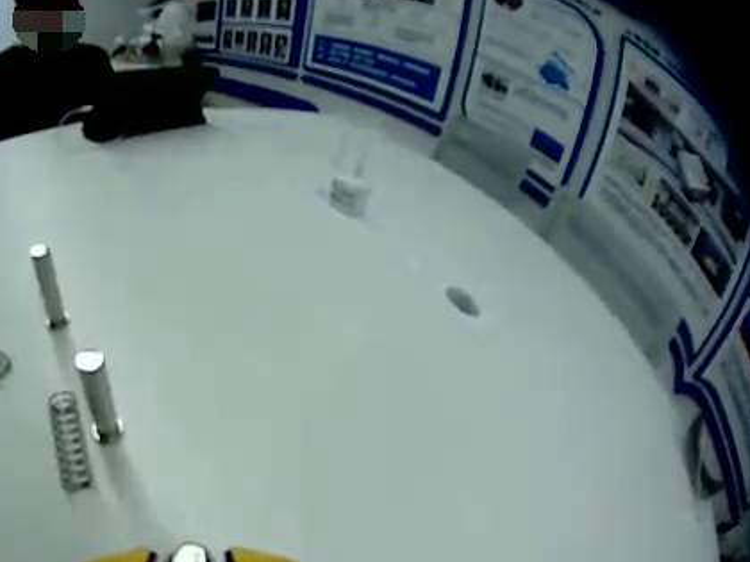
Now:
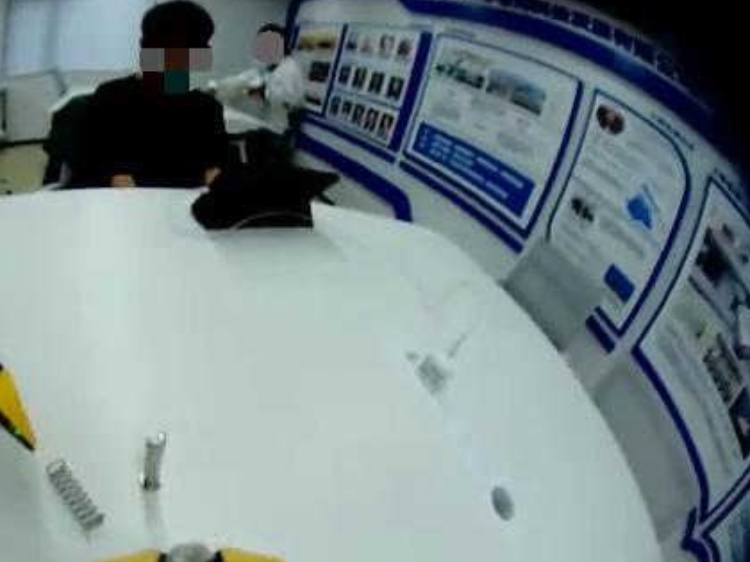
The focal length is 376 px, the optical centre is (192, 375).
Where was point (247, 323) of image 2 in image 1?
[144, 193]
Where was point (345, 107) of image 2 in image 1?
[238, 38]
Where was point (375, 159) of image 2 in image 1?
[277, 79]
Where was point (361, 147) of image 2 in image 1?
[261, 71]
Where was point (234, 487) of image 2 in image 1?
[147, 310]
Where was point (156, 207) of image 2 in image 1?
[48, 138]
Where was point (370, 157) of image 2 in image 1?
[271, 79]
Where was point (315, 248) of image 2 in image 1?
[212, 139]
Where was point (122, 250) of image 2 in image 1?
[19, 175]
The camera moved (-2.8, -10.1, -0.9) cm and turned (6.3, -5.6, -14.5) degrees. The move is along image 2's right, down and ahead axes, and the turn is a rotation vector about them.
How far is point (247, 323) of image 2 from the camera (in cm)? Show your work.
In image 1: (144, 193)
Lens distortion: too large to triangulate
Depth: about 39.5 cm
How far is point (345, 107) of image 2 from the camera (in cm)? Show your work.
In image 1: (238, 38)
Lens distortion: too large to triangulate
Depth: about 249.2 cm
